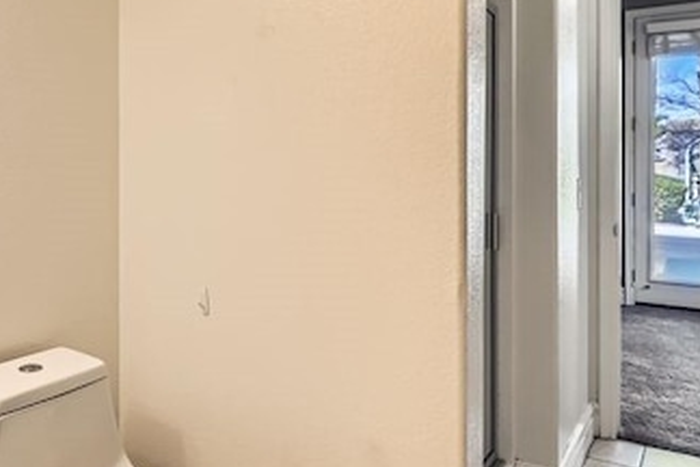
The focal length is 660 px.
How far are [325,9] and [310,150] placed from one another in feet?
1.15

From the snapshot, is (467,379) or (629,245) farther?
(629,245)

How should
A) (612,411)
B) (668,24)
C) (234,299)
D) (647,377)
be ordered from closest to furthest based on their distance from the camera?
(234,299), (612,411), (647,377), (668,24)

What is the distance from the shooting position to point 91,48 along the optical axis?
1.81 metres

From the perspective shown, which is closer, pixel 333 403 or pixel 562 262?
pixel 333 403

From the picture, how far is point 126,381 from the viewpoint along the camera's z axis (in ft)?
6.71

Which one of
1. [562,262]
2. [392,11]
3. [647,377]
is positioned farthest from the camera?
[647,377]

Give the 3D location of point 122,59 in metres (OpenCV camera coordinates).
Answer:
(-0.70, -0.54, 1.90)

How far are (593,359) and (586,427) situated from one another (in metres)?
0.31

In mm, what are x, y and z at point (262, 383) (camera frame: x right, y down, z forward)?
(-241, 394, 1791)

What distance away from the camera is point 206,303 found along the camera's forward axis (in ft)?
6.08

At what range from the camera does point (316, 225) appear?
5.47ft

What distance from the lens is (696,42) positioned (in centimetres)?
589

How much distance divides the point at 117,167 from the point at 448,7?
1097 millimetres

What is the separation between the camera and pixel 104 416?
5.61ft

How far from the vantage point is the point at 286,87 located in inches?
65.2

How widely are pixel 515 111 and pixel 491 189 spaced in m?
0.30

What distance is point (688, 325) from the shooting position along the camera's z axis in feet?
18.7

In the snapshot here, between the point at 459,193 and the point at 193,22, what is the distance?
880 mm

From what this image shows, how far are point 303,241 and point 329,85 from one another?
0.40 metres

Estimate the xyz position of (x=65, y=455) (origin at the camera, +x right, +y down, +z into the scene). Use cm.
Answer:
(-70, 54, 159)

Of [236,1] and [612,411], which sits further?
[612,411]

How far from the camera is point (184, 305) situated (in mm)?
1899
